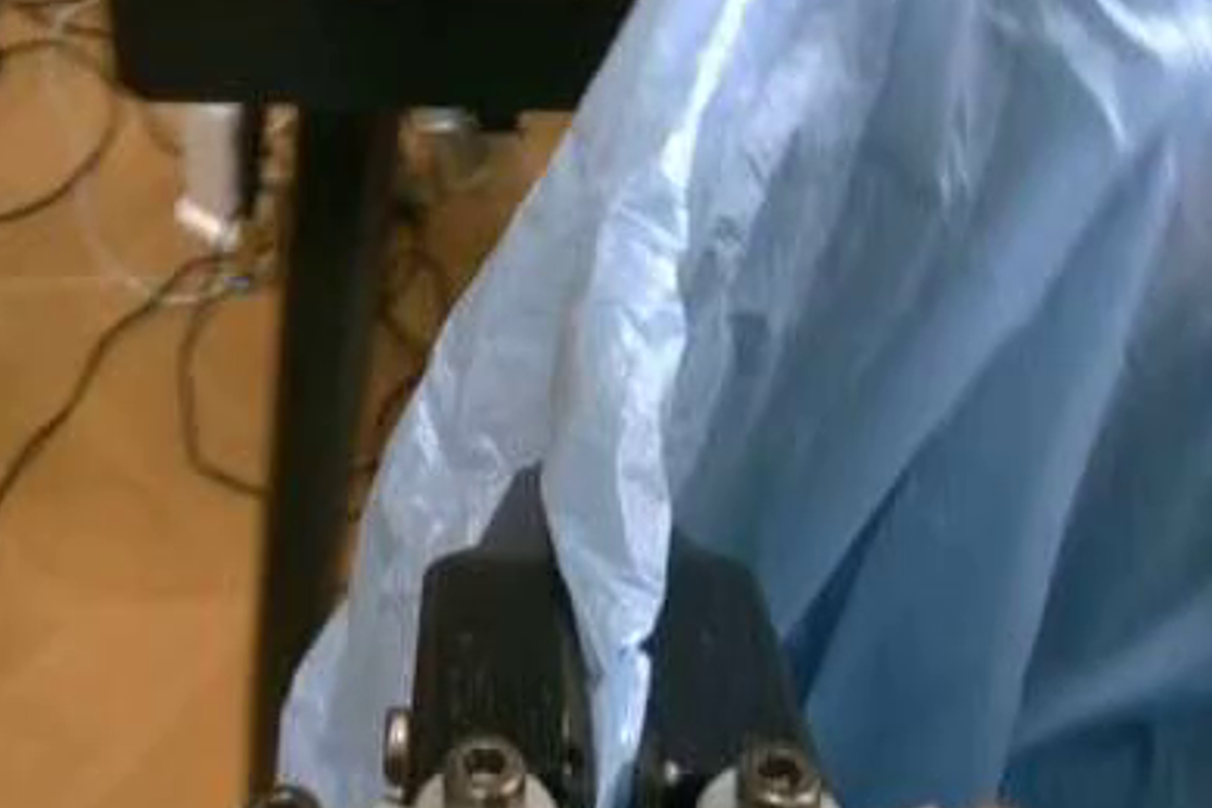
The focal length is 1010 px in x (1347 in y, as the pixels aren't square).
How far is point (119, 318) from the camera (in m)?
1.241
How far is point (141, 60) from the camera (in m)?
0.302
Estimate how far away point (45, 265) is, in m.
1.265
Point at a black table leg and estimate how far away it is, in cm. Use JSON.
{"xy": [343, 197], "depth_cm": 39.1}
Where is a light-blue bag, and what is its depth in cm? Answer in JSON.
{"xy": [999, 253], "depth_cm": 15.2}
